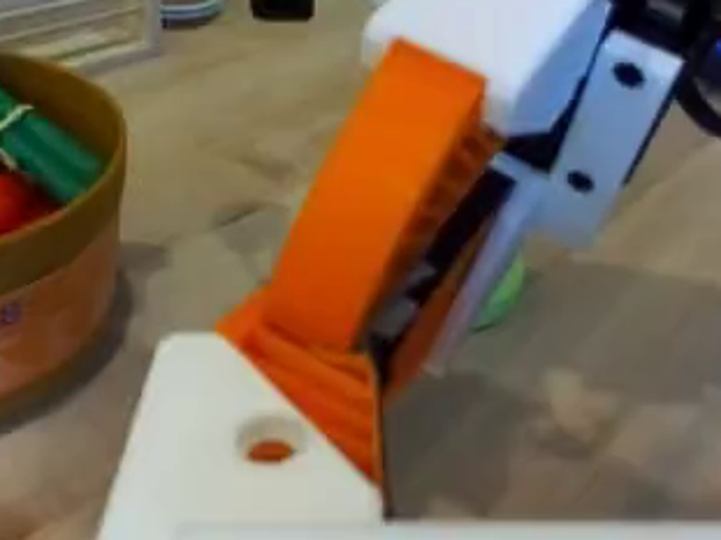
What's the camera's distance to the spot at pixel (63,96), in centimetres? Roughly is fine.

35 centimetres

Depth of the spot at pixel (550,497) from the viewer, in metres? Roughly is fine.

0.34 metres

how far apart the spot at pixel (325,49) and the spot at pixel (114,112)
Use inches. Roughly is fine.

12 inches

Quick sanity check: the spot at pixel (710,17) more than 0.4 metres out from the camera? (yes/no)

no

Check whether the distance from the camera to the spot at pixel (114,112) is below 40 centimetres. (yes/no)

yes

